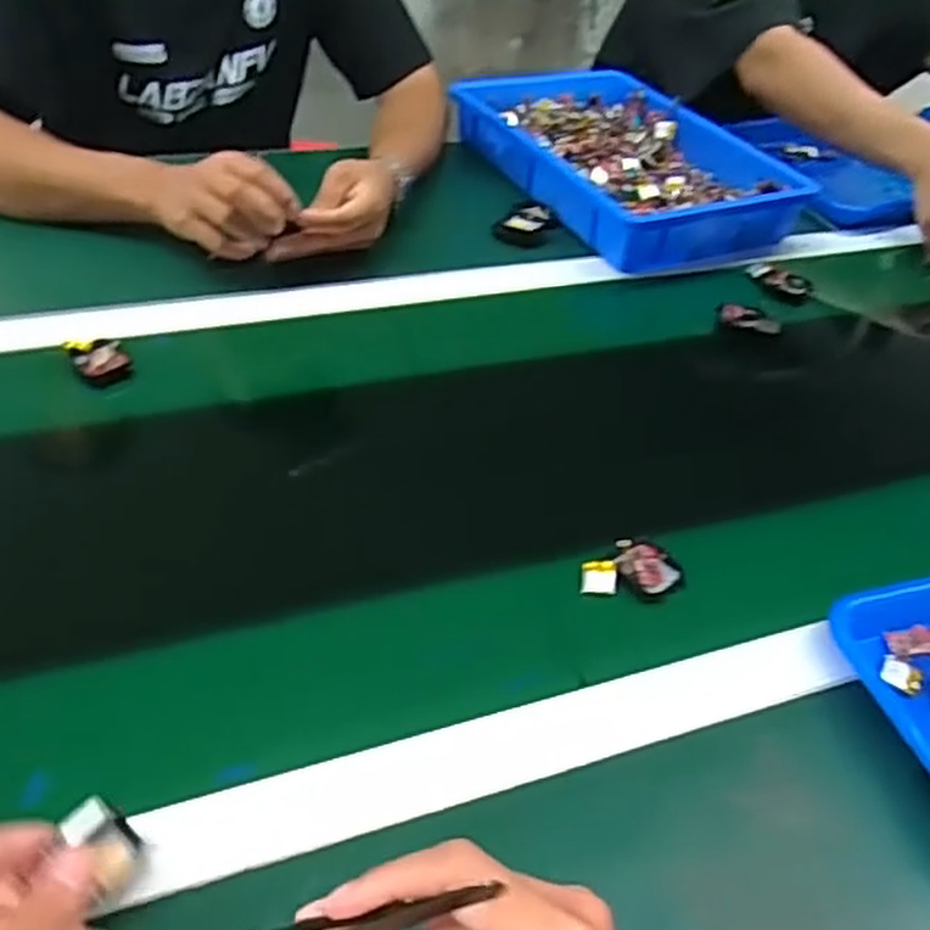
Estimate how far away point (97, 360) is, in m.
0.65
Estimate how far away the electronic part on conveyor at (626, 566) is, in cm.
56.0
